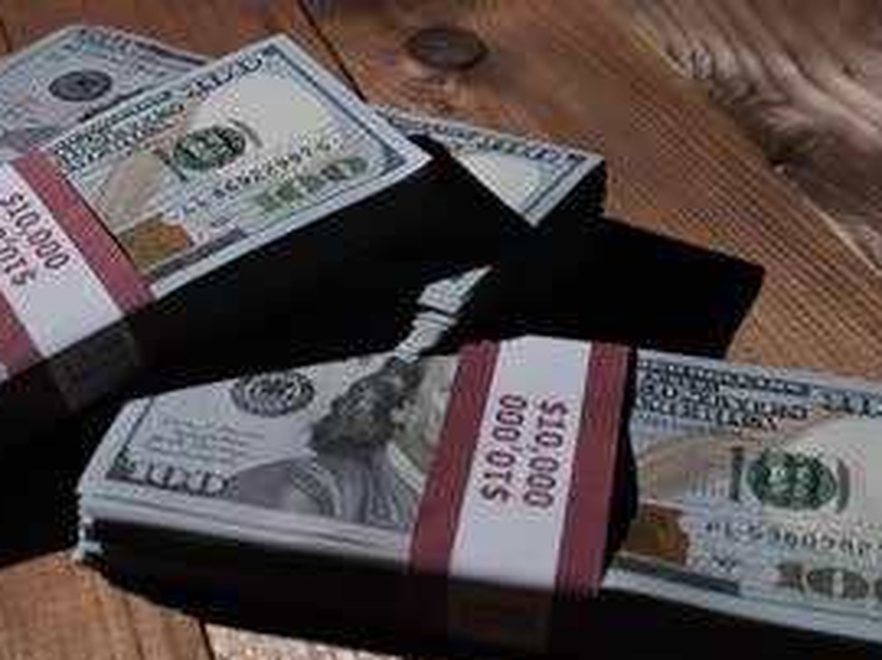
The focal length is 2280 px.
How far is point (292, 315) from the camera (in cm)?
43.5
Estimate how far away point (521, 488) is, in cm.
38.4
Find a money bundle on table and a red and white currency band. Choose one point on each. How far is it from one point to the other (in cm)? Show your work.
Money bundle on table: pixel (687, 563), depth ≈ 37.3 cm
Red and white currency band: pixel (524, 472), depth ≈ 38.7 cm
Offset in the image plane ≈ 2.9 cm
Depth offset = 38.7 - 37.3 = 1.4 cm
Total distance = √(offset in the image plane² + depth offset²) = √(2.9² + 1.4²) = 3.2 cm
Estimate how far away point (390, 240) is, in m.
0.443
